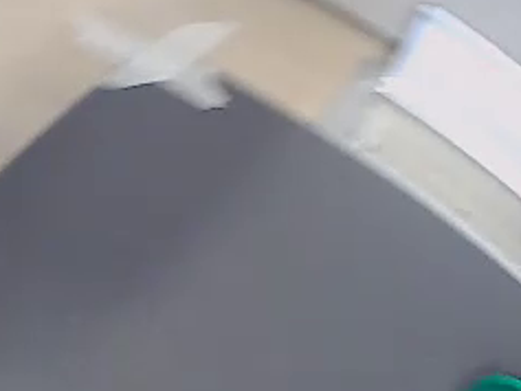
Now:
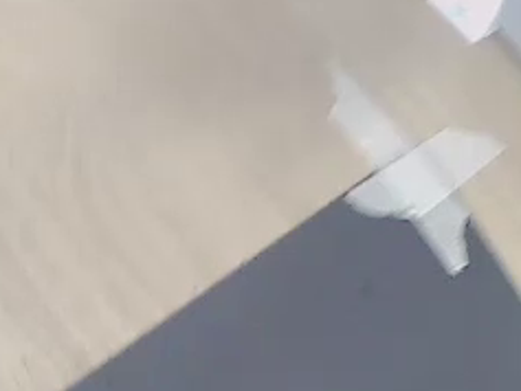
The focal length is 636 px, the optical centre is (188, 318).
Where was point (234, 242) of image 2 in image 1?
[22, 131]
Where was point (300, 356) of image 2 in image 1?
[93, 189]
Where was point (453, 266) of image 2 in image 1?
[208, 104]
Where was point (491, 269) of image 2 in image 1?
[248, 101]
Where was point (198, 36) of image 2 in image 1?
out of view
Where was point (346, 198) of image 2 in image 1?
[102, 85]
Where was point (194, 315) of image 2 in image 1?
[1, 183]
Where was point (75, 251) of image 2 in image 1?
out of view
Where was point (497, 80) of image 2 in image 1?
out of view
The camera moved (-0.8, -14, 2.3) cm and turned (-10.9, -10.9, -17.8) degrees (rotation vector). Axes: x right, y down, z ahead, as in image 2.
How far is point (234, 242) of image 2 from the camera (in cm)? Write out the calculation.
In image 1: (22, 131)
Lens distortion: too large to triangulate
Depth by eye: about 27.4 cm
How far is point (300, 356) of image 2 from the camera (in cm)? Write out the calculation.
In image 1: (93, 189)
Lens distortion: too large to triangulate
Depth by eye: about 26.6 cm
